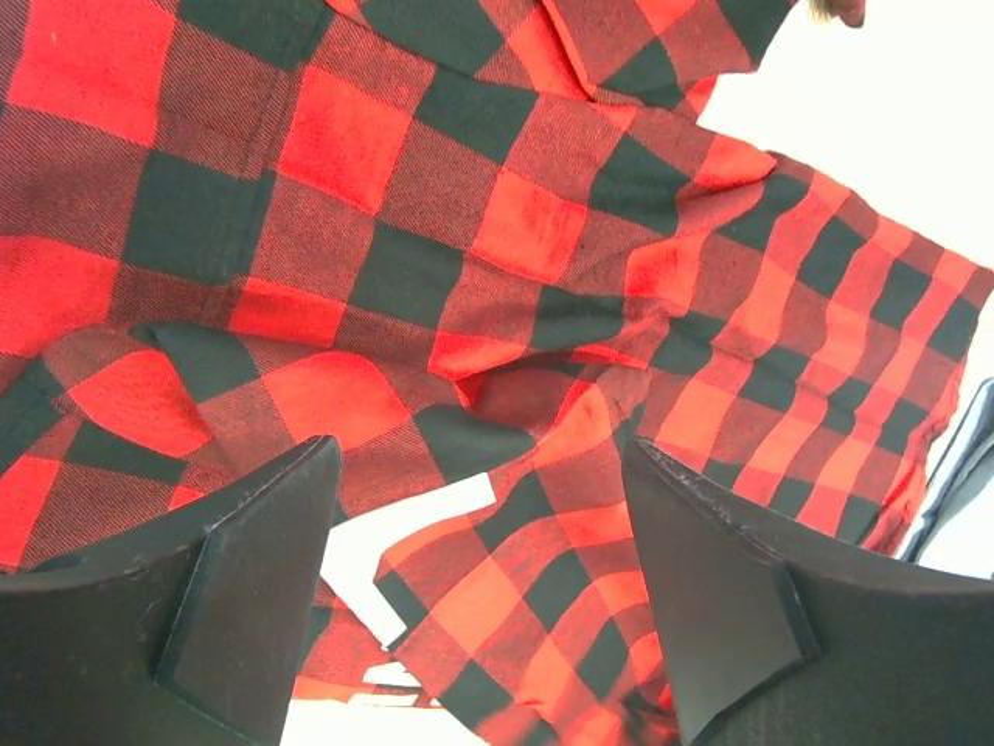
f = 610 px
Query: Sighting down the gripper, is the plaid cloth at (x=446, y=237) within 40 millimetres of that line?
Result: yes
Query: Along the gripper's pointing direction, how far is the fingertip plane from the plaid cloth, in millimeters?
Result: approximately 117 millimetres
